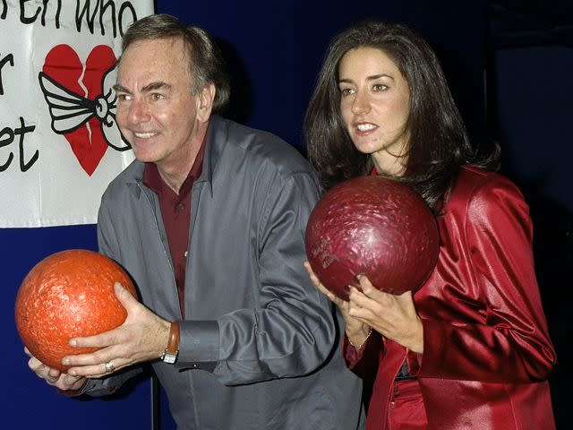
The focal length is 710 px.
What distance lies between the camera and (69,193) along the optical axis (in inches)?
99.4

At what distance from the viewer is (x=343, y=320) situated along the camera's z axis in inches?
84.6

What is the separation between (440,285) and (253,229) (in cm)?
54

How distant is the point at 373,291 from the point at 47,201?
140 cm

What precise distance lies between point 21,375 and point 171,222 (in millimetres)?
858

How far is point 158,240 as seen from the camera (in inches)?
79.3

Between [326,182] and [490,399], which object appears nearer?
[490,399]

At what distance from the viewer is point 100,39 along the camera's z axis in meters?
2.61

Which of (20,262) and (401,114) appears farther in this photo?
(20,262)

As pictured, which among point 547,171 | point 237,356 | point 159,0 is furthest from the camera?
point 547,171

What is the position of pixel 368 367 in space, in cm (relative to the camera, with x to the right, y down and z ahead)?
(22, 41, 191)

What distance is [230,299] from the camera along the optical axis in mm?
1955

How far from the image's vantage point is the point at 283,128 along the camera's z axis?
3.72m

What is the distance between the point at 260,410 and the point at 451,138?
0.90 metres

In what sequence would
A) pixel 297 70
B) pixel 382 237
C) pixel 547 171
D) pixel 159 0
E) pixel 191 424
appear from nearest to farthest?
pixel 382 237, pixel 191 424, pixel 159 0, pixel 297 70, pixel 547 171

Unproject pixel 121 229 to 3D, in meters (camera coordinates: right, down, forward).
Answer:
(-0.49, 0.04, 2.11)

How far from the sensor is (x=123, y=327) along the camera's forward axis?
62.5 inches

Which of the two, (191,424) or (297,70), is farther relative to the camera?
(297,70)

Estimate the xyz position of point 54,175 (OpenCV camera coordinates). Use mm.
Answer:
(-806, -138, 2463)

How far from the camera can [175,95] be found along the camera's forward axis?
1973 millimetres

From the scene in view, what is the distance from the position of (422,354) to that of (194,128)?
3.00 ft

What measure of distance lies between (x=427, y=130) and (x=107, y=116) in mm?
1369

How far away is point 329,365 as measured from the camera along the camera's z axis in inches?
81.0
